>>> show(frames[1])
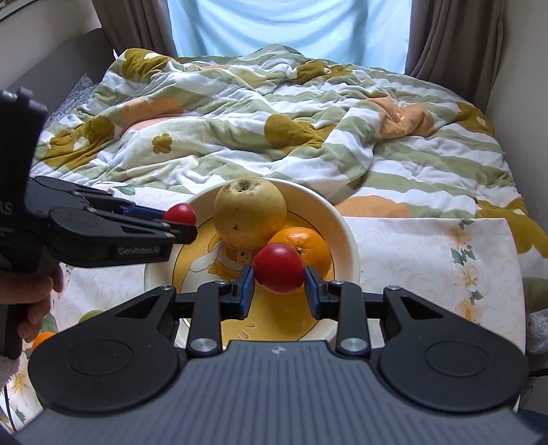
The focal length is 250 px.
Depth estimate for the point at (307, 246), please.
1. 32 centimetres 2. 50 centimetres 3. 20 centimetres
3
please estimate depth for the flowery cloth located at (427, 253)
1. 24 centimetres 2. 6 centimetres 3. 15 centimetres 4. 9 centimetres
1
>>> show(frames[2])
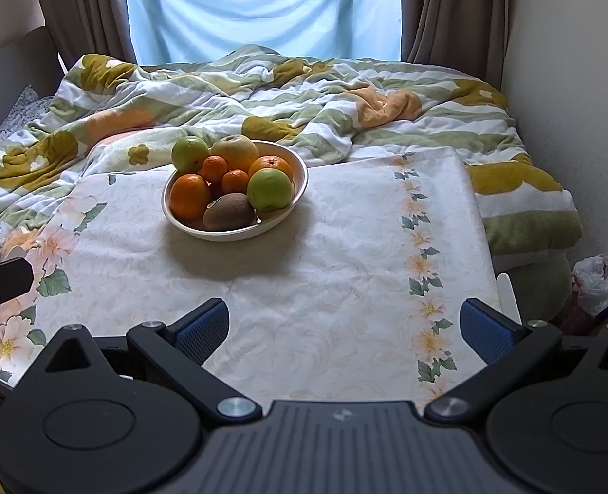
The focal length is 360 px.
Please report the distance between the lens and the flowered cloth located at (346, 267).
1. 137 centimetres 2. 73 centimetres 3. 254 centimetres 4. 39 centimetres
4
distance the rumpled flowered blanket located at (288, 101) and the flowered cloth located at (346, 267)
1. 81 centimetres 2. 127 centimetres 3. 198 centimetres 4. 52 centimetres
1
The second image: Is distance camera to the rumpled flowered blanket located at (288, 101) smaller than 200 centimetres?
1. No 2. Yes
2
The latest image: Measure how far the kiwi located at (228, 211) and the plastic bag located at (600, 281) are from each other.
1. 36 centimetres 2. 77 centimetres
2
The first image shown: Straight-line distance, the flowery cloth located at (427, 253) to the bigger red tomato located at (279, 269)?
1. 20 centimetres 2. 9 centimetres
1
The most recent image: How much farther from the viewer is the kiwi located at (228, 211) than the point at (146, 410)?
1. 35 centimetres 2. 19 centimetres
1
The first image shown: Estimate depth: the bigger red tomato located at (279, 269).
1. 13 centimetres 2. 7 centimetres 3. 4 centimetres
1
